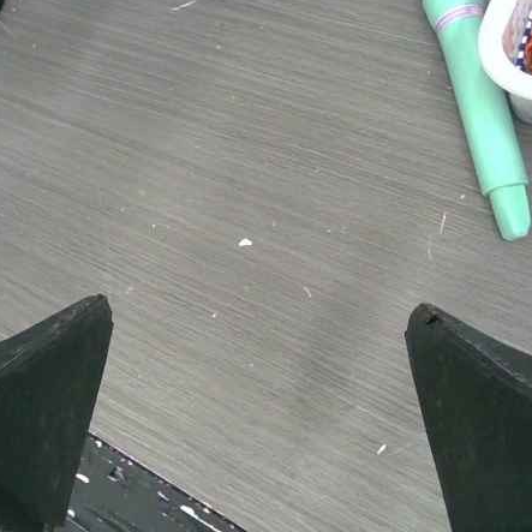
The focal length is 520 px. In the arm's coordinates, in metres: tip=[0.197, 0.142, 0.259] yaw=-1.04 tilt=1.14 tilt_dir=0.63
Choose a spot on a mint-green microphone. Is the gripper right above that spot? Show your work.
Mint-green microphone: pixel (479, 100)
Spot straight below the gripper: (335, 358)
Gap right in the image ≈ 0.114 m
Gap up in the image ≈ 0.177 m
Image right, in the arm's axes = (cos(yaw), sin(yaw)) = (cos(-1.04), sin(-1.04)) = (0.506, -0.862)
Image up, in the arm's axes = (-sin(yaw), cos(yaw)) = (0.862, 0.506)
Move = gap right × image right + gap up × image up = 0.114 × (0.506, -0.862) + 0.177 × (0.862, 0.506) = (0.210, -0.009) m
Target = tip + move = (0.197, 0.142) + (0.210, -0.009) = (0.407, 0.133) m
Distance to move = √(0.210² + (-0.009)²) = 0.210 m
Lined up (within 0.02 m)? 0.210 ≥ 0.02, so no
